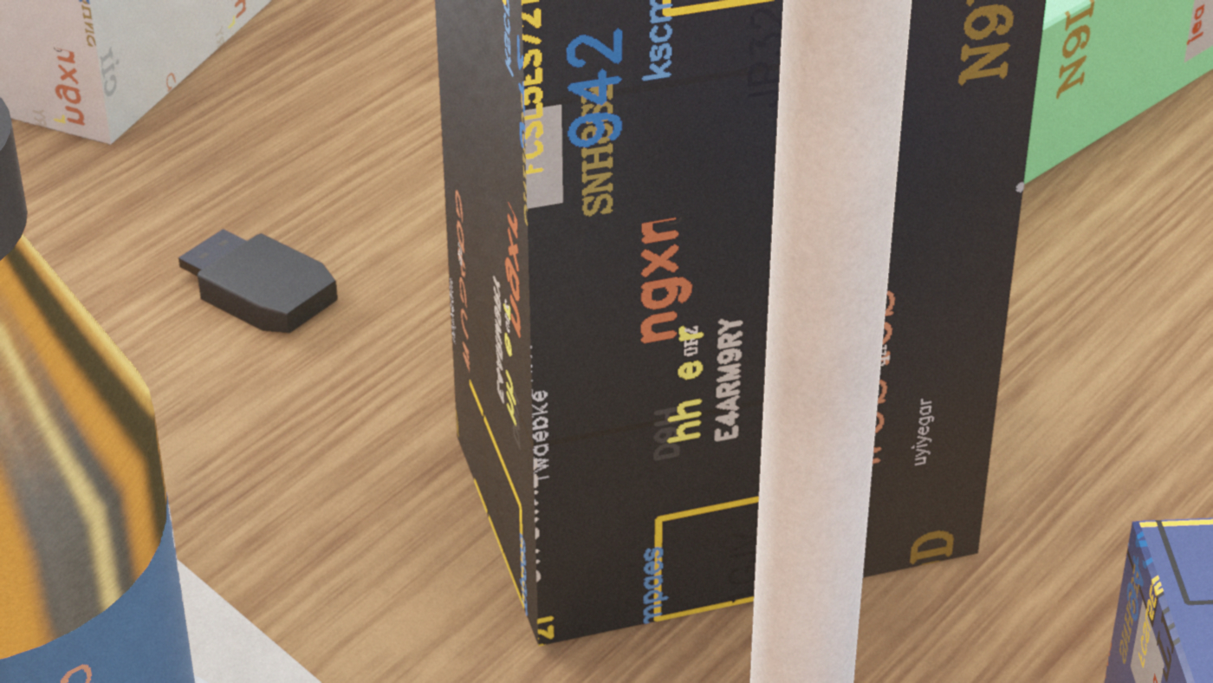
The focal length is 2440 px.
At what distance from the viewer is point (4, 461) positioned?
0.291 meters

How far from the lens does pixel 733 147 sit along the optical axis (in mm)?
394

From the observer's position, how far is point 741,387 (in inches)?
16.76

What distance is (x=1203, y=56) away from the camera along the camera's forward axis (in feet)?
1.982

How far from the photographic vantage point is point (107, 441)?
0.990ft

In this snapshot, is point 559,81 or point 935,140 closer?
point 559,81

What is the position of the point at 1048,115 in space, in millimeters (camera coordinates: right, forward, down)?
(102, 563, -52)

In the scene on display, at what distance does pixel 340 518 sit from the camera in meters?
0.478

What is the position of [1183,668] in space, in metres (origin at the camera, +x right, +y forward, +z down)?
(0.082, 0.346, 0.047)

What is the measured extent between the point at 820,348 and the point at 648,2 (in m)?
0.118

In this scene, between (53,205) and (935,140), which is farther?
(53,205)

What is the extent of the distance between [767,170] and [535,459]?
0.217 ft

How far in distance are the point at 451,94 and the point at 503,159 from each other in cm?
3.9

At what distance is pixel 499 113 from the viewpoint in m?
0.397

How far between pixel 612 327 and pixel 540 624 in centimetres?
6.7

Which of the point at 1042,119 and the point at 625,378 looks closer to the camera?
the point at 625,378

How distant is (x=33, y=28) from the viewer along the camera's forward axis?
57.2 cm

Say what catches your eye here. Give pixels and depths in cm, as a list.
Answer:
- plug (260, 281): 52.9 cm
